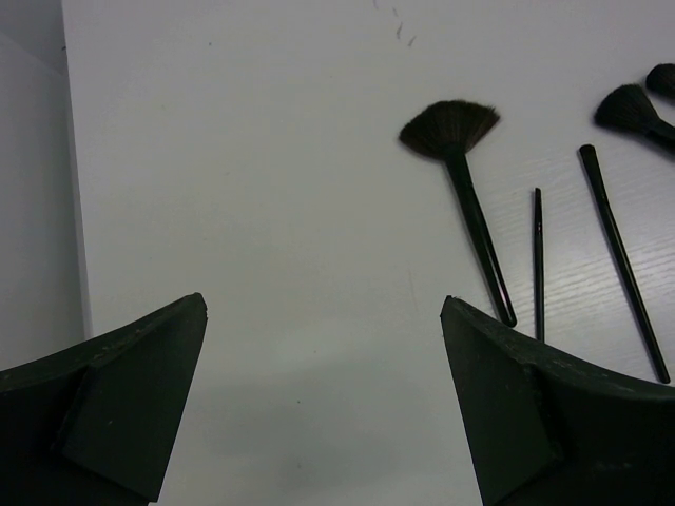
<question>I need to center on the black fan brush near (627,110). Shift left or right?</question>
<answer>Right</answer>
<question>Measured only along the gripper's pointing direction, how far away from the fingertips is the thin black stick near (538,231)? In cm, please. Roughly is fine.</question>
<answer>13 cm</answer>
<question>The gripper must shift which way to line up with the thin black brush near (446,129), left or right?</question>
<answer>Right</answer>
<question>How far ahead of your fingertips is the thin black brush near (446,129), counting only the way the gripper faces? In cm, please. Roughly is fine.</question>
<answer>21 cm</answer>
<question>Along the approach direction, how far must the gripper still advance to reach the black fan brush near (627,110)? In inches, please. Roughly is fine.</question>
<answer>8 in</answer>
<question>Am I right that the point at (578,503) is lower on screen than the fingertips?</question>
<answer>Yes</answer>
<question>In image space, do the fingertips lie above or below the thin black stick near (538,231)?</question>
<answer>Below</answer>
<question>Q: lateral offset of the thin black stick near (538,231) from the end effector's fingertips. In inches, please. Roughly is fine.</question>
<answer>Right: 6 in</answer>
